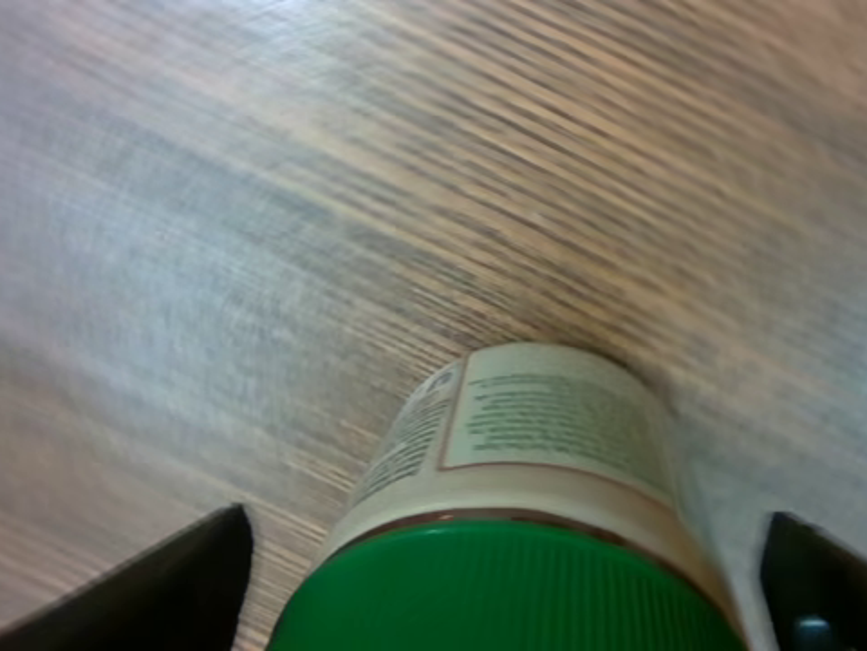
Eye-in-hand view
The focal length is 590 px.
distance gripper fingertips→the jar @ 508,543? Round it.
0.03 meters
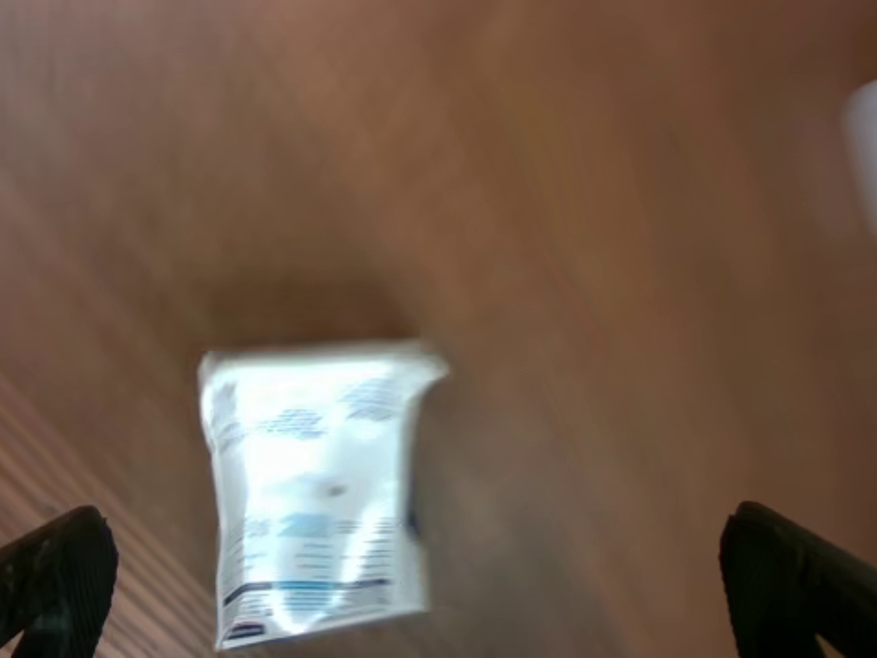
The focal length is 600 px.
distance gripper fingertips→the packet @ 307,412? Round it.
0.11 meters
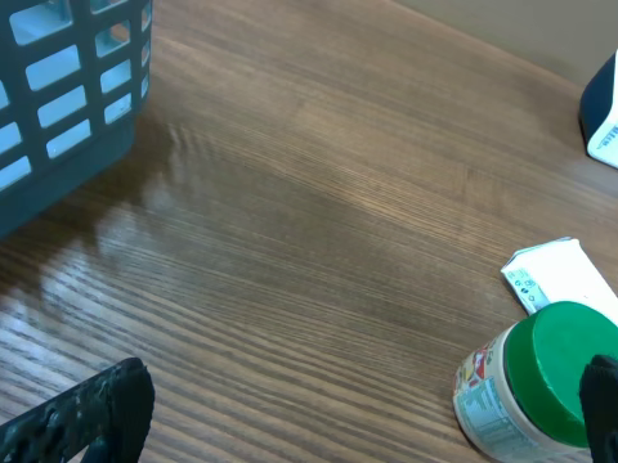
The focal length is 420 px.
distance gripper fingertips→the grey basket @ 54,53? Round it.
0.19 meters
